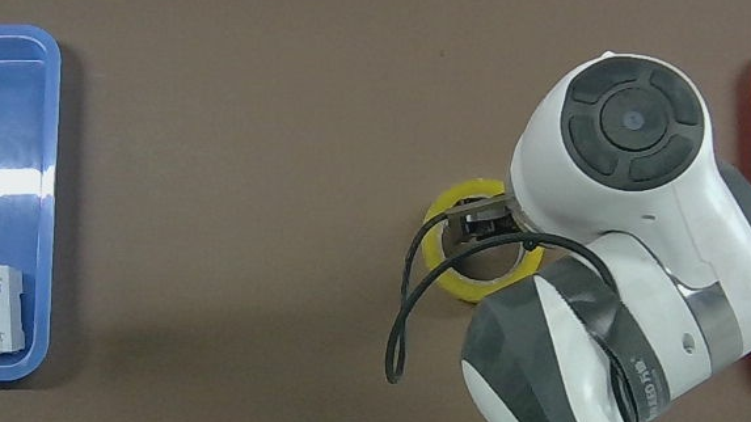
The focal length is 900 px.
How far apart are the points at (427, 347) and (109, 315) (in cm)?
30.3
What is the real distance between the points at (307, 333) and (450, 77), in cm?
28.4
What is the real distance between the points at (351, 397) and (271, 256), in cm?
15.4
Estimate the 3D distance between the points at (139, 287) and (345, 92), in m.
0.272
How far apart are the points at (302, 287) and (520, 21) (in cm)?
33.6
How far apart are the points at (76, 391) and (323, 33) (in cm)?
41.5
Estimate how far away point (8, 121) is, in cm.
86.7
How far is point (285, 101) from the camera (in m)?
0.876
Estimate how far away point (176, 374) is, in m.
0.845
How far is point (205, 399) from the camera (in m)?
0.843
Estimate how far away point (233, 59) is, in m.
0.879
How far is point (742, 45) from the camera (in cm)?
88.0
